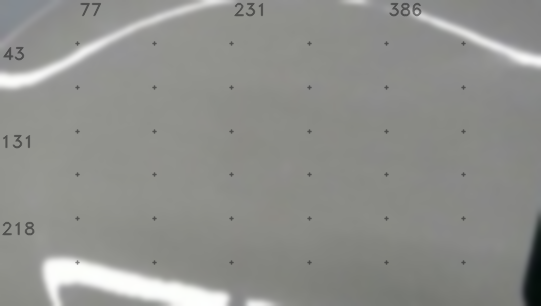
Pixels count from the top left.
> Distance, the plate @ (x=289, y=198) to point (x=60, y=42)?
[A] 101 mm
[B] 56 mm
A
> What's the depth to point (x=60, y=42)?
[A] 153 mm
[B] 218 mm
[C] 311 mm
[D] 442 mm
B
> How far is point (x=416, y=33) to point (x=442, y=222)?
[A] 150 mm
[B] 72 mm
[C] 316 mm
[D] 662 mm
B
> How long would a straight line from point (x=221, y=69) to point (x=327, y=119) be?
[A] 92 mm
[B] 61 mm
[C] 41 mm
C
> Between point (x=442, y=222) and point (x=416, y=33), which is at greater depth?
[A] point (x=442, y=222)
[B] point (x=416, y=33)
B
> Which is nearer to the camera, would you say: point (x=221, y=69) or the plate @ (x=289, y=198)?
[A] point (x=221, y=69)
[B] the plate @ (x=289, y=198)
B
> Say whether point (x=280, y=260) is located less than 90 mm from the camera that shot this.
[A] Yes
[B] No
B
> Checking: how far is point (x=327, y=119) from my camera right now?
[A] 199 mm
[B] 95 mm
A
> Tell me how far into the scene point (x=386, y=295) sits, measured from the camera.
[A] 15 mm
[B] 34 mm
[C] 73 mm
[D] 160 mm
D
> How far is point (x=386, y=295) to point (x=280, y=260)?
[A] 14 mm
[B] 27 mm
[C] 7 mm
B
